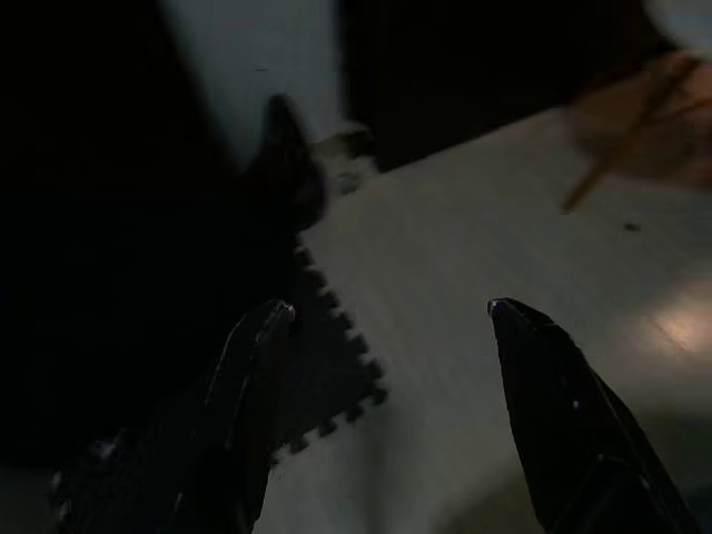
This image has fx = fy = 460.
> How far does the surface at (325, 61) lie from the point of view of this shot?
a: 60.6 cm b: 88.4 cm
b
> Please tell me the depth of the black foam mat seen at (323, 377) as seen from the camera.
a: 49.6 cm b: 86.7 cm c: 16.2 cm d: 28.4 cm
b
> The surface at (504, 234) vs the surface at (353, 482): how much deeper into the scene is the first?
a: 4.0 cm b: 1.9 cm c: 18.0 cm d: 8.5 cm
c
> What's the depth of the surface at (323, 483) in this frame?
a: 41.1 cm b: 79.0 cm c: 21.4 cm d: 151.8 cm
b
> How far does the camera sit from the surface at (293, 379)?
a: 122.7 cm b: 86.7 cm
b
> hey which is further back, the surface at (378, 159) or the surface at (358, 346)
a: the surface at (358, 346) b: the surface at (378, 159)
b
